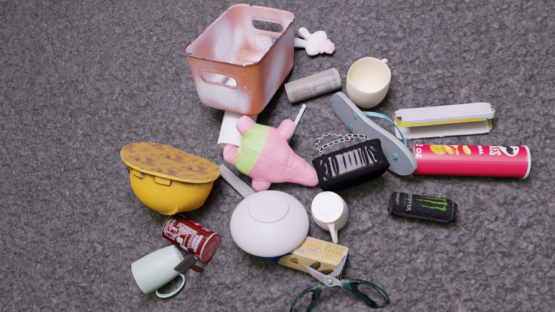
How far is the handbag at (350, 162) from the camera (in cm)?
88.4
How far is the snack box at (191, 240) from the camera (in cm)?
94.3
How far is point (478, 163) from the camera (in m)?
0.82
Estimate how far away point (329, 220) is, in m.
0.83
